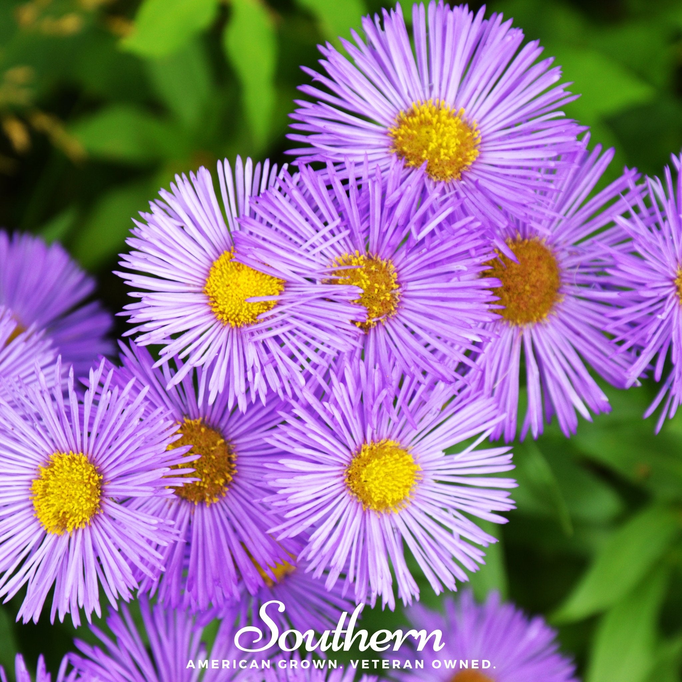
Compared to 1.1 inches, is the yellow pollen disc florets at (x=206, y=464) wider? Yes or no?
No.

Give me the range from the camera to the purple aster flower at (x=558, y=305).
It's about 6.6 inches away.

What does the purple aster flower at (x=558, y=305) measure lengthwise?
Maybe 1.7 inches.

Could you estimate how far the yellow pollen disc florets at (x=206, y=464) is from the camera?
The yellow pollen disc florets at (x=206, y=464) sits about 6.1 inches away.

